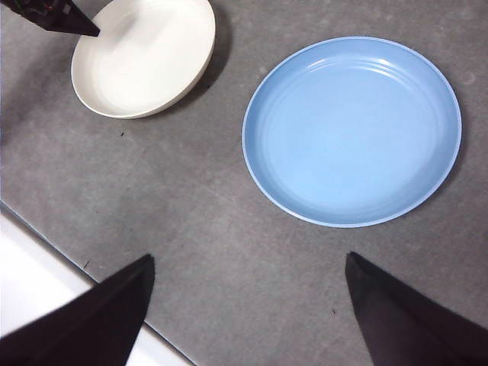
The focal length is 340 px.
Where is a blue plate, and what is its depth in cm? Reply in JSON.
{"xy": [351, 130], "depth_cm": 34.7}
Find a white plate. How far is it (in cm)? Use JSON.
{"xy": [146, 57], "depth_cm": 44.3}
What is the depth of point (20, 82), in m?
0.51
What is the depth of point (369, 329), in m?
0.10
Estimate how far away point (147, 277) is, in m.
0.12
